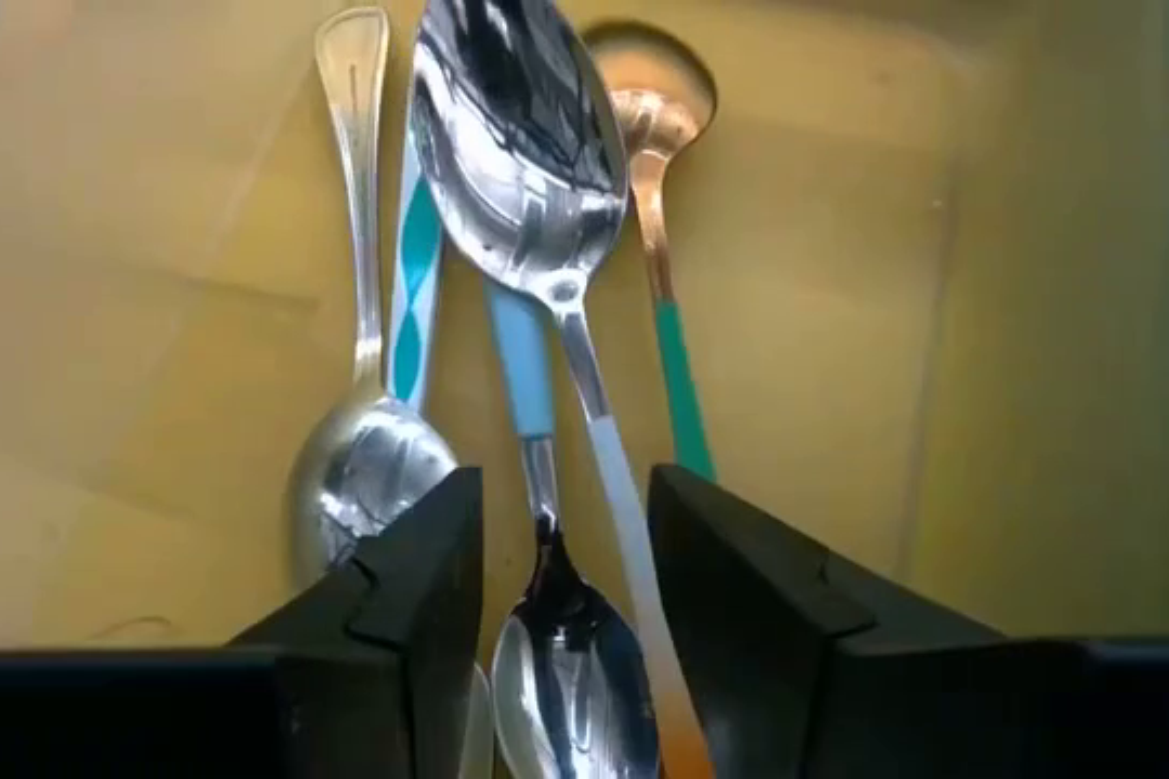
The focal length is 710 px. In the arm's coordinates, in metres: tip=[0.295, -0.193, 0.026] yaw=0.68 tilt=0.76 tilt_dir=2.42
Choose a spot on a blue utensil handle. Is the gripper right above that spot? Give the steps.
Blue utensil handle: at (514, 314)
Spot straight below the gripper: (594, 546)
Error right in the picture ≈ -0.014 m
Error up in the picture ≈ 0.046 m
Picture right, in the arm's axes = (cos(yaw), sin(yaw)) = (cos(0.68), sin(0.68)) = (0.778, 0.629)
Picture up, in the arm's axes = (-sin(yaw), cos(yaw)) = (-0.629, 0.778)
Move = error right · picture right + error up · picture up = -0.014 · (0.778, 0.629) + 0.046 · (-0.629, 0.778) = (-0.040, 0.027) m
New position = tip + move = (0.295, -0.193) + (-0.040, 0.027) = (0.255, -0.166) m
Length of the move = √((-0.040)² + 0.027²) = 0.048 m
Lined up (within 0.02 m)? 0.048 ≥ 0.02, so no
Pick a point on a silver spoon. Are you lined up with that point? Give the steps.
Silver spoon: at (520, 143)
Spot straight below the gripper: (594, 546)
Error right in the picture ≈ -0.010 m
Error up in the picture ≈ 0.078 m
Picture right, in the arm's axes = (cos(yaw), sin(yaw)) = (cos(0.68), sin(0.68)) = (0.778, 0.629)
Picture up, in the arm's axes = (-sin(yaw), cos(yaw)) = (-0.629, 0.778)
Move = error right · picture right + error up · picture up = -0.010 · (0.778, 0.629) + 0.078 · (-0.629, 0.778) = (-0.057, 0.054) m
New position = tip + move = (0.295, -0.193) + (-0.057, 0.054) = (0.238, -0.139) m
Length of the move = √((-0.057)² + 0.054²) = 0.079 m
Lined up (within 0.02 m)? 0.079 ≥ 0.02, so no
